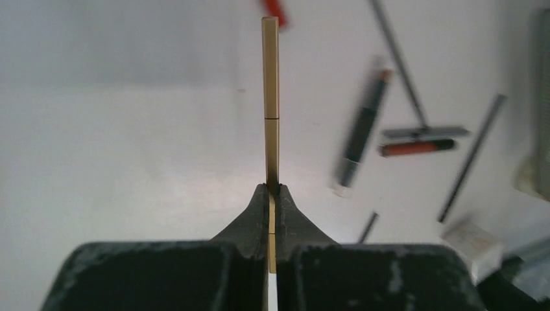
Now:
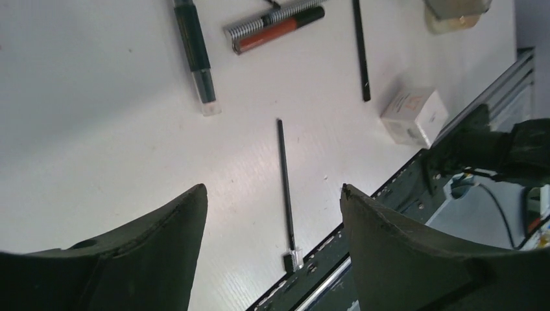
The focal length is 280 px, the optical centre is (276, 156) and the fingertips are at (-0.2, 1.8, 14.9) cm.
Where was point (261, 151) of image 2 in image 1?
[349, 232]
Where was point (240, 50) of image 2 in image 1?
[385, 153]
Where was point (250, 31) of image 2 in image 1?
[399, 141]
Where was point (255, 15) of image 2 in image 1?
[409, 130]
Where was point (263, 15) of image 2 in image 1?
[414, 133]
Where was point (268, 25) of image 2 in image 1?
[413, 142]
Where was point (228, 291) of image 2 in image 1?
out of view
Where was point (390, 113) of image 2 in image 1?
[451, 239]
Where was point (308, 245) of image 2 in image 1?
out of view
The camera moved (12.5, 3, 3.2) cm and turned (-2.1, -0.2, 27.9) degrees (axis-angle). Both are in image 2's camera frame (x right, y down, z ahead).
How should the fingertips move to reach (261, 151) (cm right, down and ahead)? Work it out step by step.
Same point in image 1: (349, 232)
Lens distortion: small
Without the rotation = (349, 232) rotated by (2.1, 0.2, -27.9) degrees = (374, 179)
Parallax in x = 374 - 261 = 113 px
Pixels from centre = 374 - 276 = 98 px
Depth = (focal length * move right - pixels from centre * move ahead) / parallax = (280 * 12.5 - 98 * 3.2) / 113 = (3500 - 313.6) / 113 = 3186.4 / 113 = 28.2 cm
Right of the camera = (x - centre x) * depth / focal length = (261 - 276) * 28.2 / 280 = -1.5 cm
Down from the camera = (y - centre y) * depth / focal length = (151 - 156) * 28.2 / 280 = -0.5 cm
From the fingertips = (right, down, depth) - fingertips = (-1.5, -0.5, 28.2) - (-0.2, 1.8, 14.9) = (-1.3, -2.3, 13.3) cm
Is that point where the fingertips would close? no
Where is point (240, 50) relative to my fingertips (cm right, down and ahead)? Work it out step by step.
Same point in image 1: (385, 153)
Lens distortion: small
Without the rotation = (385, 153) rotated by (2.1, 0.2, -27.9) degrees = (370, 92)
Parallax in x = 370 - 240 = 130 px
Pixels from centre = 370 - 276 = 94 px
Depth = (focal length * move right - pixels from centre * move ahead) / parallax = (280 * 12.5 - 94 * 3.2) / 130 = (3500 - 300.8) / 130 = 3199.2 / 130 = 24.6 cm
Right of the camera = (x - centre x) * depth / focal length = (240 - 276) * 24.6 / 280 = -3.2 cm
Down from the camera = (y - centre y) * depth / focal length = (50 - 156) * 24.6 / 280 = -9.3 cm
From the fingertips = (right, down, depth) - fingertips = (-3.2, -9.3, 24.6) - (-0.2, 1.8, 14.9) = (-3.0, -11.1, 9.7) cm
Is that point where the fingertips would close? no
